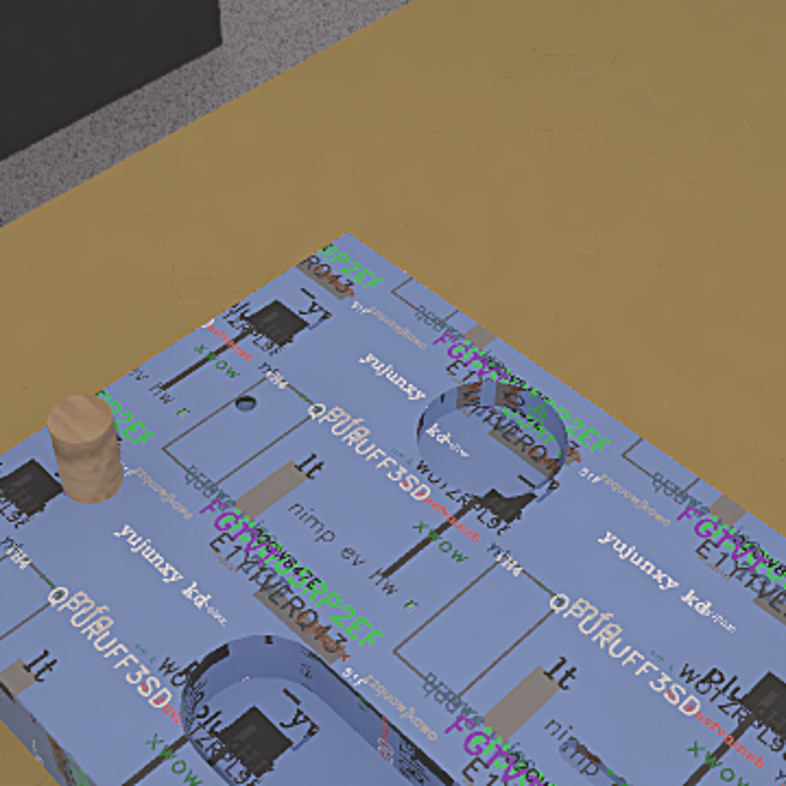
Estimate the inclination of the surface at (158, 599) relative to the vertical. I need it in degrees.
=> 90
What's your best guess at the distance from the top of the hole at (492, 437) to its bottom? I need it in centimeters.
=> 1.1
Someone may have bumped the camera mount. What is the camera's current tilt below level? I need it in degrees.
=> 48
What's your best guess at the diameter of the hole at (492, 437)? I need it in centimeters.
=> 4.5
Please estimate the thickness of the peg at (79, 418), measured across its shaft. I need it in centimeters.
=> 1.7
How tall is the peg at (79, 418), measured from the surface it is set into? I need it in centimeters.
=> 2.7
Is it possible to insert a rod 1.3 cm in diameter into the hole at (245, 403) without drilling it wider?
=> No
